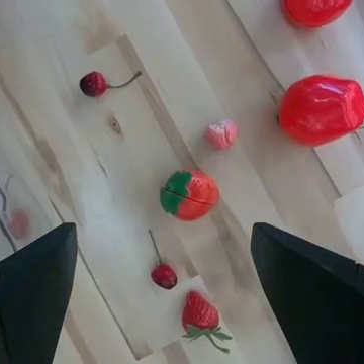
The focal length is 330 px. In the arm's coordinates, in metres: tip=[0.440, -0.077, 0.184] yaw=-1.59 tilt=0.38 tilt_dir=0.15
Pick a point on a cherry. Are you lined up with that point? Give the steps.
Cherry: pixel (164, 273)
Where the gripper would land: (167, 207)
Gap right in the picture: about -0.002 m
Gap up in the picture: about -0.058 m
Picture right, in the arm's axes = (cos(yaw), sin(yaw)) = (cos(-1.59), sin(-1.59)) = (-0.019, -1.000)
Picture up, in the arm's axes = (-sin(yaw), cos(yaw)) = (1.000, -0.019)
Move = gap right * picture right + gap up * picture up = -0.002 * (-0.019, -1.000) + (-0.058) * (1.000, -0.019) = (-0.058, 0.003) m
Goal = tip + move = (0.440, -0.077) + (-0.058, 0.003) = (0.382, -0.074) m
Length of the move = sqrt((-0.058)^2 + 0.003^2) = 0.058 m
Lined up (within 0.02 m)? 0.058 >= 0.02, so no
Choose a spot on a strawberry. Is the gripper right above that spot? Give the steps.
Strawberry: pixel (199, 313)
Where the gripper would land: (167, 207)
Gap right in the picture: about 0.028 m
Gap up in the picture: about -0.089 m
Picture right, in the arm's axes = (cos(yaw), sin(yaw)) = (cos(-1.59), sin(-1.59)) = (-0.019, -1.000)
Picture up, in the arm's axes = (-sin(yaw), cos(yaw)) = (1.000, -0.019)
Move = gap right * picture right + gap up * picture up = 0.028 * (-0.019, -1.000) + (-0.089) * (1.000, -0.019) = (-0.090, -0.026) m
Goal = tip + move = (0.440, -0.077) + (-0.090, -0.026) = (0.350, -0.103) m
Length of the move = sqrt((-0.090)^2 + (-0.026)^2) = 0.094 m
Lined up (within 0.02 m)? 0.094 >= 0.02, so no
